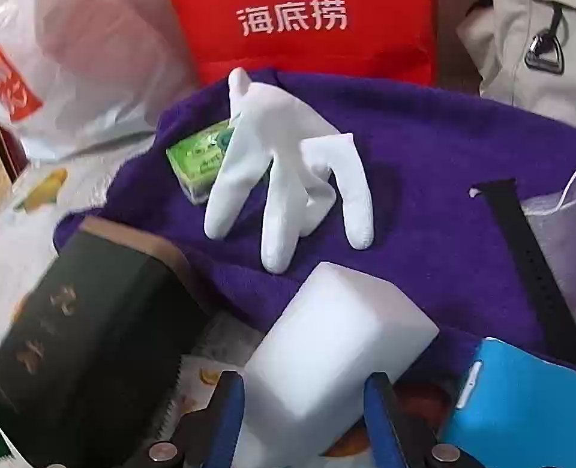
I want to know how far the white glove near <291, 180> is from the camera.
20.8 centimeters

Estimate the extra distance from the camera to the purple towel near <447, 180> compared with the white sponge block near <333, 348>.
13.2 centimeters

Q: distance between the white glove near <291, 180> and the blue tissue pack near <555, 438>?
17.8 centimeters

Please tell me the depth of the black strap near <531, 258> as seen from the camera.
18.1 centimeters

